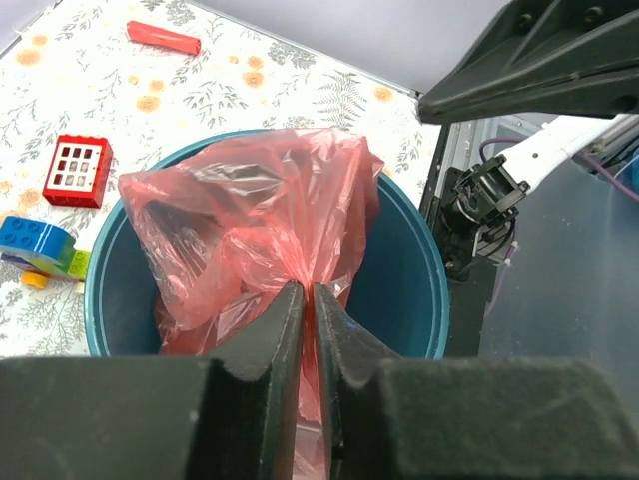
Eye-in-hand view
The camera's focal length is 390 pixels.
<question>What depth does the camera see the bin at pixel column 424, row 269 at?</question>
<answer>30.3 centimeters</answer>
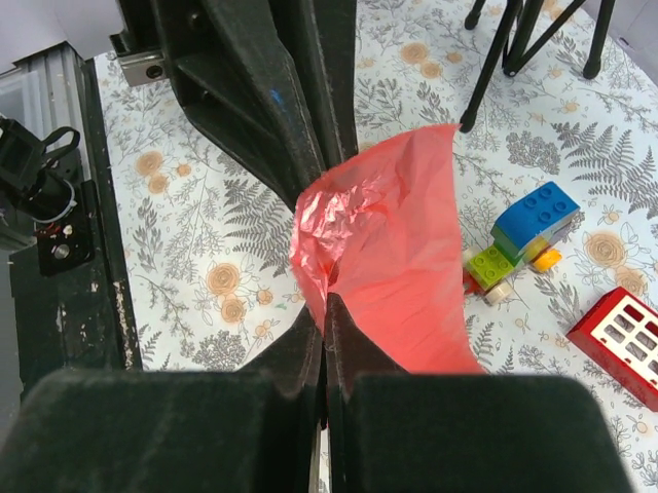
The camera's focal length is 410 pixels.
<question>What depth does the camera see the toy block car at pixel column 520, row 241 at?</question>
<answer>33.0 centimeters</answer>
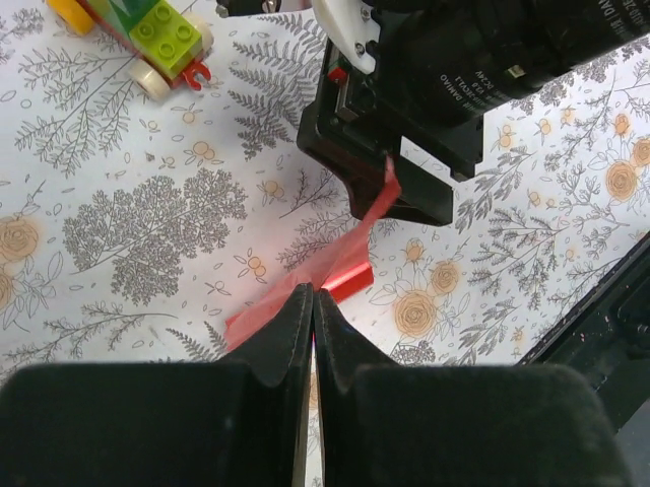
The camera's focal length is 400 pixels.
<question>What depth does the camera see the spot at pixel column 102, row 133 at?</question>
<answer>28.4 centimeters</answer>
